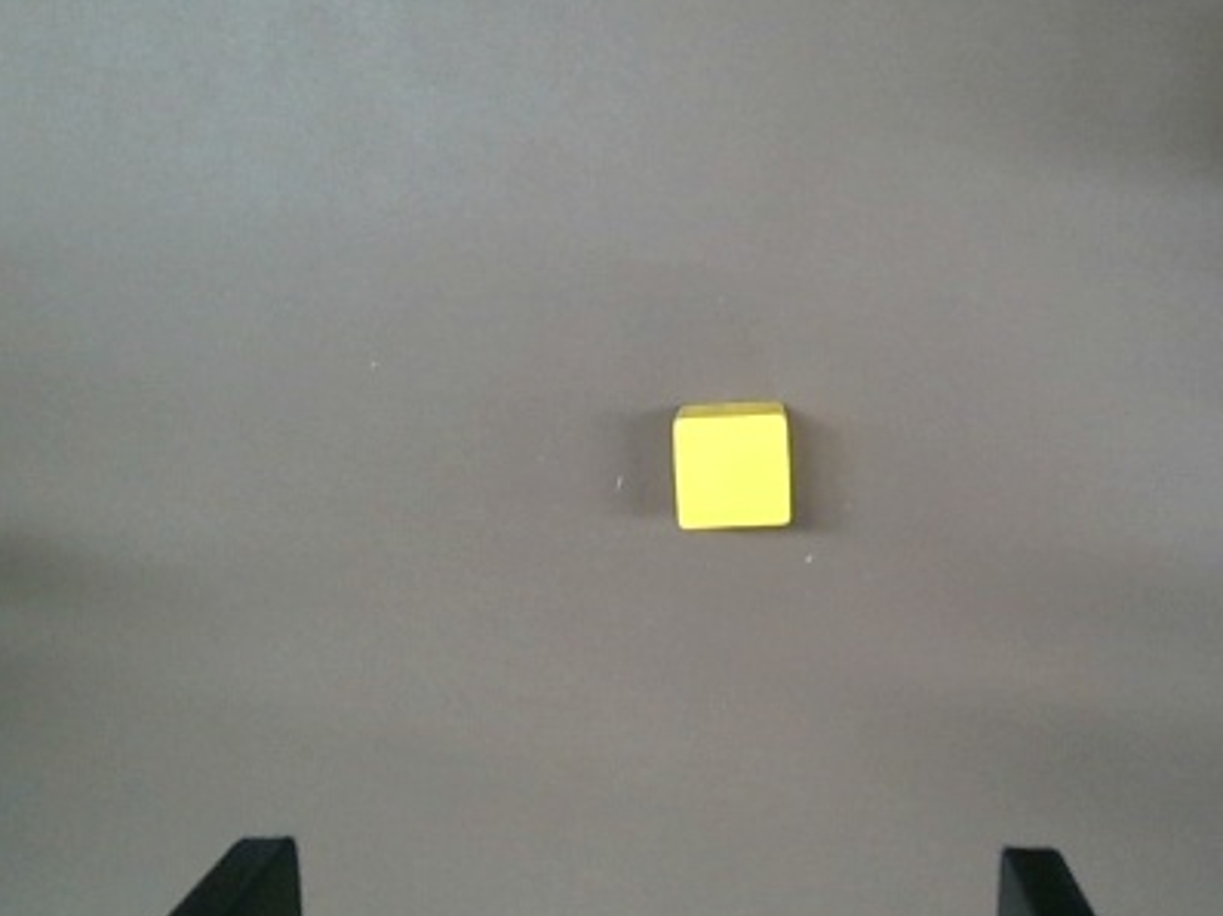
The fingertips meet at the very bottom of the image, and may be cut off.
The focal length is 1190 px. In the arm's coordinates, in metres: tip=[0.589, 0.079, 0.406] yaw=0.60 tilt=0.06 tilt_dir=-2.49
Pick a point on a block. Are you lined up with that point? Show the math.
Block: at (732, 468)
Going straight down, the gripper lands at: (756, 482)
Error right in the image ≈ -0.010 m
Error up in the image ≈ 0.006 m
Image right, in the arm's axes = (cos(yaw), sin(yaw)) = (cos(0.60), sin(0.60)) = (0.825, 0.565)
Image up, in the arm's axes = (-sin(yaw), cos(yaw)) = (-0.565, 0.825)
Move = error right · image right + error up · image up = -0.010 · (0.825, 0.565) + 0.006 · (-0.565, 0.825) = (-0.012, -0.001) m
New position = tip + move = (0.589, 0.079) + (-0.012, -0.001) = (0.577, 0.078) m
Length of the move = √((-0.012)² + (-0.001)²) = 0.012 m
Lined up (within 0.02 m)? 0.012 < 0.02, so yes
